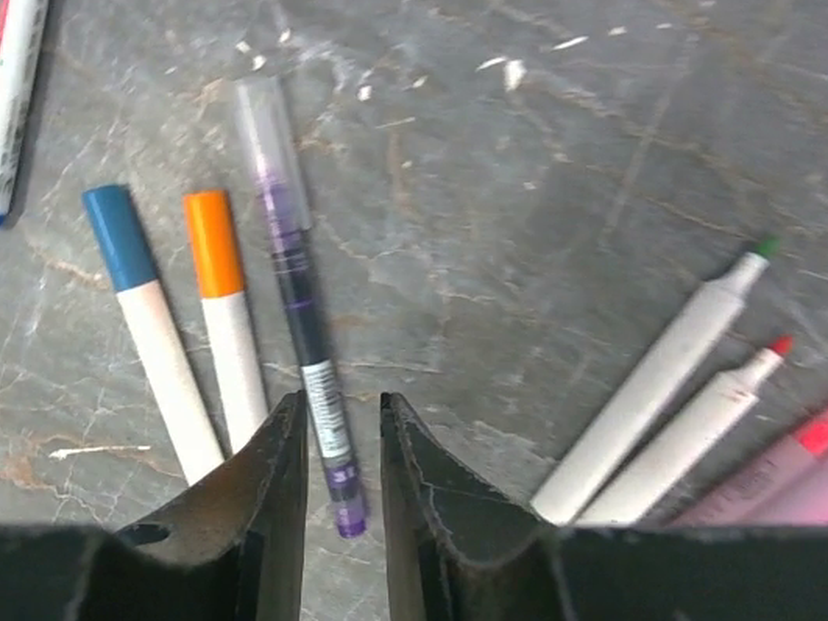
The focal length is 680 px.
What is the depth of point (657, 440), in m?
0.210
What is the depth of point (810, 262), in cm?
19.7
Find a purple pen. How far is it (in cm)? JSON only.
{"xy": [261, 105], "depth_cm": 18.9}
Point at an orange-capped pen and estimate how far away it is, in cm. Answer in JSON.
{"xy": [206, 203], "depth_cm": 19.2}
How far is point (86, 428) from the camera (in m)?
0.218
